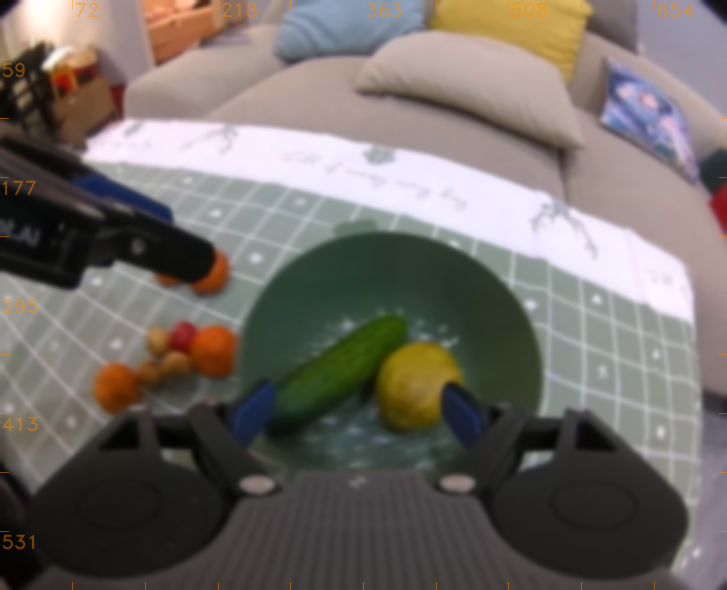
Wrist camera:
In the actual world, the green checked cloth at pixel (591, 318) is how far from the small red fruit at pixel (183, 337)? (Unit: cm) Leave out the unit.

40.8

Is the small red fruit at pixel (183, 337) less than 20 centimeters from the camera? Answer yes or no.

No

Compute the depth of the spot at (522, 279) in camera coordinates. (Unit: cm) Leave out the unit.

33.5

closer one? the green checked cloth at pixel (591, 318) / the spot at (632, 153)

green checked cloth at pixel (591, 318)

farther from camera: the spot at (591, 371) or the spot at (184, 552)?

spot at (591, 371)

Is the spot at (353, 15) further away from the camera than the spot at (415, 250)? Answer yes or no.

Yes

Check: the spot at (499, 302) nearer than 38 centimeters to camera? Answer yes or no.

Yes

